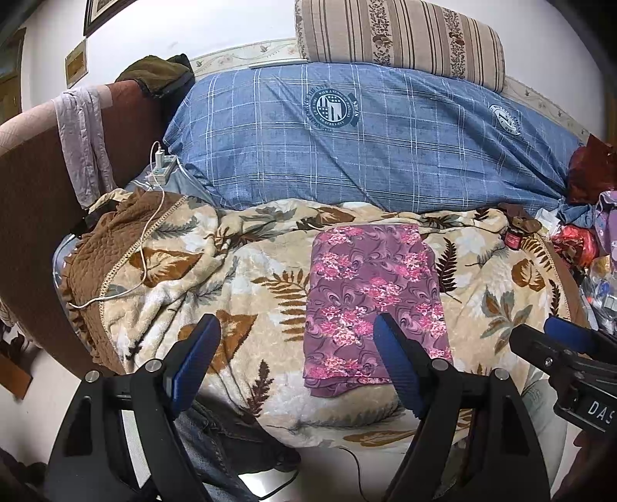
**Question:** I'd like the distance from the camera to the blue plaid duvet at pixel (366, 142). Report lengths in centimetres. A rough figure will do. Digits only.
**Answer:** 57

**Question:** Judging from the image, how far is the brown quilt at pixel (112, 247) from pixel (324, 75), in centimetres? A rough figure will do. Digits only.
**Answer:** 69

**Question:** Report the depth value at the brown quilt at pixel (112, 247). Report lengths in centimetres. A rough figure will do. Digits only.
**Answer:** 39

